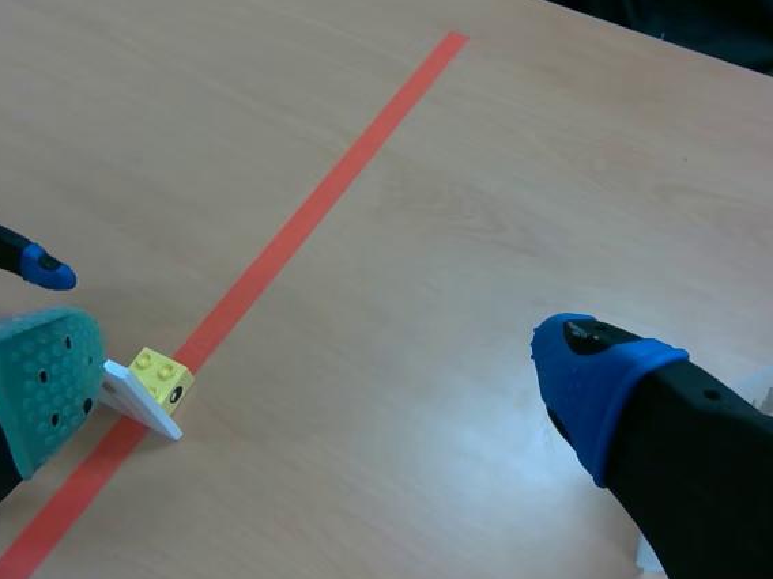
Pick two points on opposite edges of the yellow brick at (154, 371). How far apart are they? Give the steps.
True span ≈ 3.7 cm
Endpoints: (136, 356), (184, 396)
Apparent span = √((184 - 136)² + (396 - 356)²) = 62 px
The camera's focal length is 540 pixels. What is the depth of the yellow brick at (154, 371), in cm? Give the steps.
Distance = focal length · true span / apparent span = 540 · 3.7 / 62 = 32.2 cm
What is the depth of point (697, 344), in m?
0.359
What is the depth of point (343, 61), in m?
0.479
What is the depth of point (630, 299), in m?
0.373
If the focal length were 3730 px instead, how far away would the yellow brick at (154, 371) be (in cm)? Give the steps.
Distance = focal length · true span / apparent span = 3730 · 3.7 / 62 = 222.6 cm
